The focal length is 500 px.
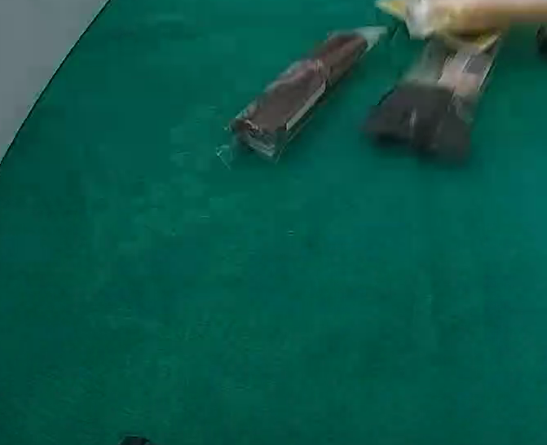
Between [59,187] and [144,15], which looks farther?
[144,15]

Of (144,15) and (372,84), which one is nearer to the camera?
(372,84)

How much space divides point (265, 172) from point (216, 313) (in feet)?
0.207

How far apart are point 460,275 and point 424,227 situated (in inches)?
0.91

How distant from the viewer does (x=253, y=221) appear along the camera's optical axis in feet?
0.580

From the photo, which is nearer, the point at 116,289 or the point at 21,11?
the point at 116,289

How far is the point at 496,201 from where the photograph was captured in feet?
0.590

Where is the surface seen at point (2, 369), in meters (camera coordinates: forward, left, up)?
(0.143, 0.091, -0.044)

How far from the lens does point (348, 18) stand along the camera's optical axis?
28.1 centimetres

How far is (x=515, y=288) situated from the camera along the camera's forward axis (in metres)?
0.154

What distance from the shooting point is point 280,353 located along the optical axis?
0.143 meters

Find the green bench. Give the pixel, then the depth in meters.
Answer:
(353, 310), 0.151 meters

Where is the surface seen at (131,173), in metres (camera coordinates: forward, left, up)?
(0.197, 0.057, 0.021)

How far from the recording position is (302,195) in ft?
0.603

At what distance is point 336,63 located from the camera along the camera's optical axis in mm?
221

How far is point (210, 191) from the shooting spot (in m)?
0.188

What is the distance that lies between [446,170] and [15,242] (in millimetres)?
172

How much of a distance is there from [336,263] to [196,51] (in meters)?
0.155
